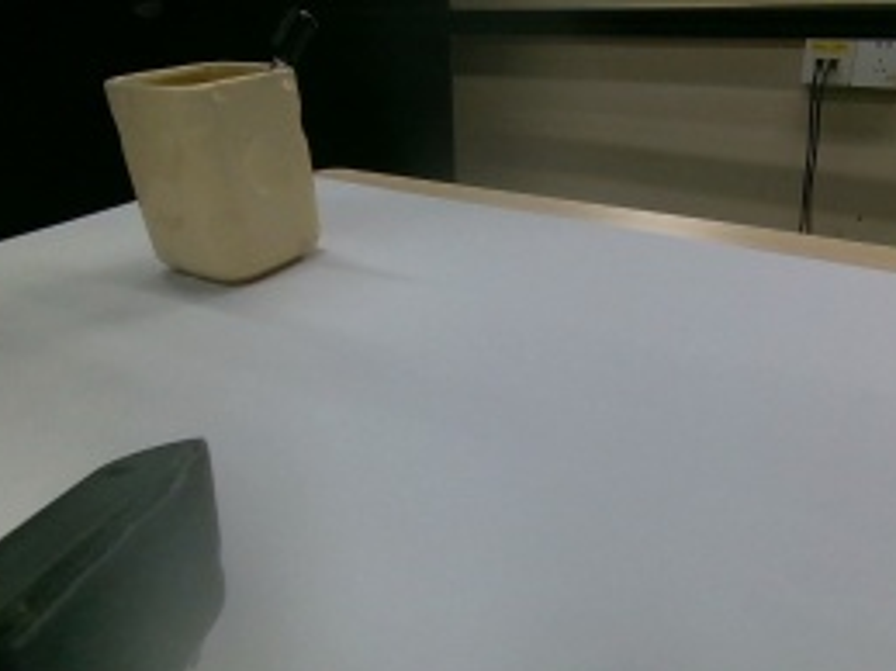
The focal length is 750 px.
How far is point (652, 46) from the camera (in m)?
1.466
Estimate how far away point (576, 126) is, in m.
1.627
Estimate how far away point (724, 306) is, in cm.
37.4
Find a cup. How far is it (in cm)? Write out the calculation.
Pixel: (216, 167)
Edges: (136, 187), (310, 155)
Span in the image = sqrt((310 - 136)**2 + (187 - 155)**2) = 177 px
True span ~ 9.7 cm
Distance = focal length * true span / span in the image = 750 * 9.7 / 177 = 41.1 cm
